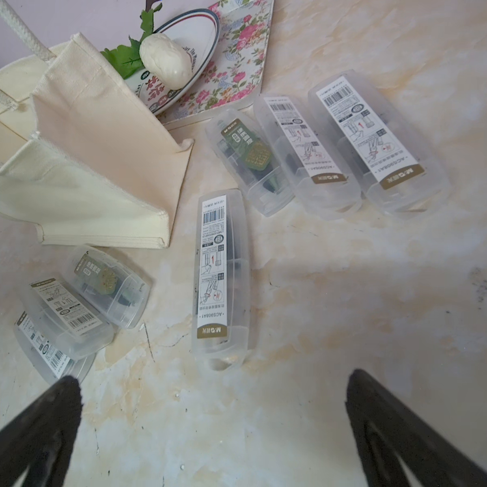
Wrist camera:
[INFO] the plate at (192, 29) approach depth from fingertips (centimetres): 42
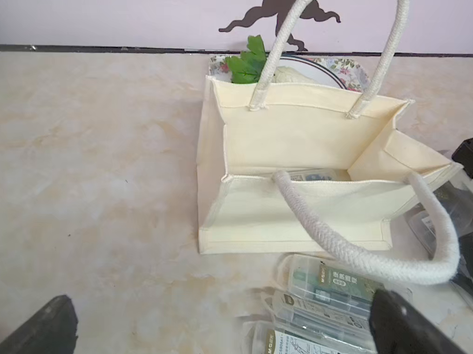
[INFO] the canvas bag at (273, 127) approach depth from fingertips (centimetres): 28
